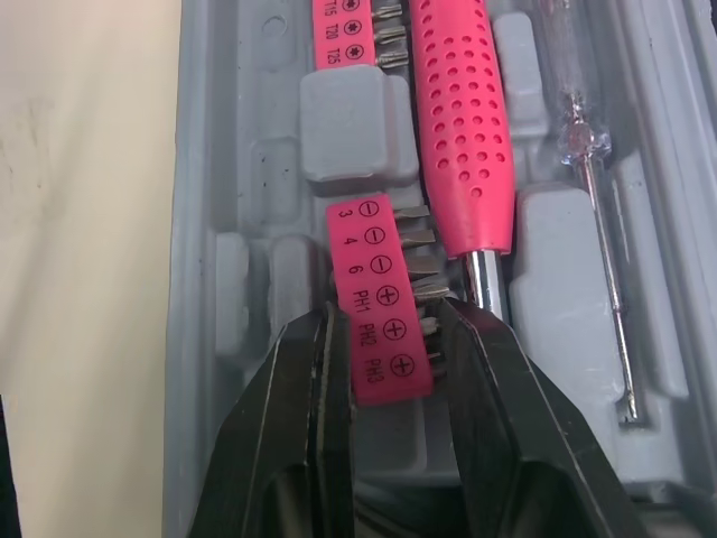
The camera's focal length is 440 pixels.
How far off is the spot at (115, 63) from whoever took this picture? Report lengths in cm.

Close to 15.3 centimeters.

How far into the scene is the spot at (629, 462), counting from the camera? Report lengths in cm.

Looks like 9.5 centimeters.

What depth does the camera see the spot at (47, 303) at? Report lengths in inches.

About 5.4 inches from the camera.

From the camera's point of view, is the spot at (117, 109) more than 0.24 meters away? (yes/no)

No

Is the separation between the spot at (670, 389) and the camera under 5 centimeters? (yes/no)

No

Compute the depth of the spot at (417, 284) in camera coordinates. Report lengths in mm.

The depth is 101 millimeters.

